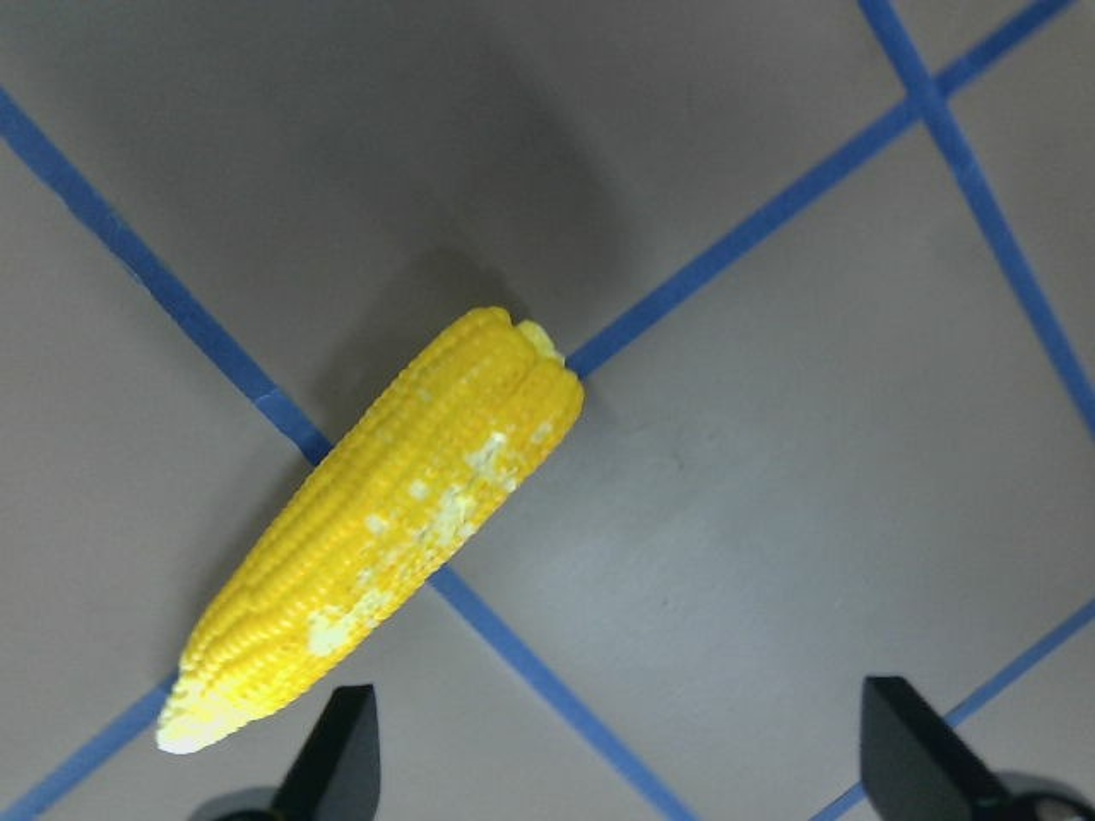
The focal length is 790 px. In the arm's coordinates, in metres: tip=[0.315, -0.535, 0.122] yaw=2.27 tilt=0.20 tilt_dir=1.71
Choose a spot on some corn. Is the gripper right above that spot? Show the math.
Corn: at (385, 556)
Spot straight below the gripper: (528, 501)
Gap right in the picture ≈ -0.048 m
Gap up in the picture ≈ 0.000 m
Picture right, in the arm's axes = (cos(yaw), sin(yaw)) = (cos(2.27), sin(2.27)) = (-0.644, 0.765)
Picture up, in the arm's axes = (-sin(yaw), cos(yaw)) = (-0.765, -0.644)
Move = gap right × picture right + gap up × picture up = -0.048 × (-0.644, 0.765) + 0.000 × (-0.765, -0.644) = (0.031, -0.037) m
Goal = tip + move = (0.315, -0.535) + (0.031, -0.037) = (0.346, -0.572) m
Length of the move = √(0.031² + (-0.037)²) = 0.048 m
Lined up (within 0.02 m)? 0.048 ≥ 0.02, so no
